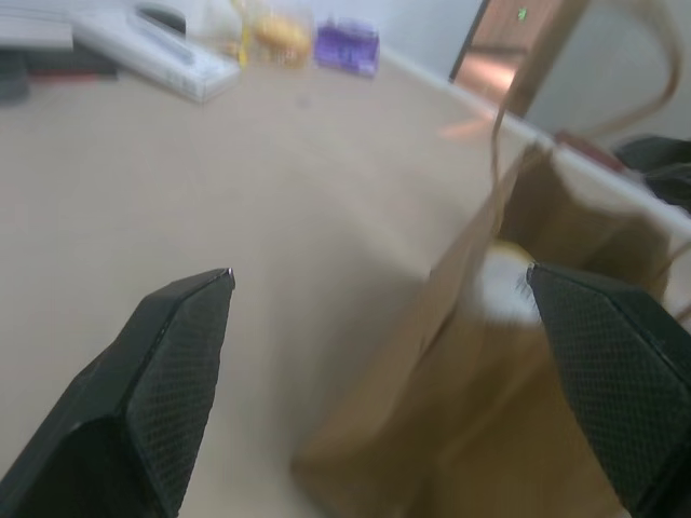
Compute the depth of the spot at (32, 19) in camera coordinates. Roughly is fine.
Answer:
approximately 424 mm
Compute the depth of the spot at (635, 498) in camera coordinates. Roughly is fine.
Answer:
approximately 64 mm
Compute the depth of the spot at (347, 60) in camera coordinates. Roughly is fine.
Answer:
approximately 778 mm
Compute the depth of the spot at (619, 391) in camera coordinates. Roughly is fine.
Answer:
approximately 69 mm
Compute the depth of the spot at (220, 340) in camera coordinates. Roughly is fine.
Answer:
approximately 92 mm
Compute the depth of the spot at (636, 468) in camera coordinates. Roughly is fine.
Answer:
approximately 64 mm
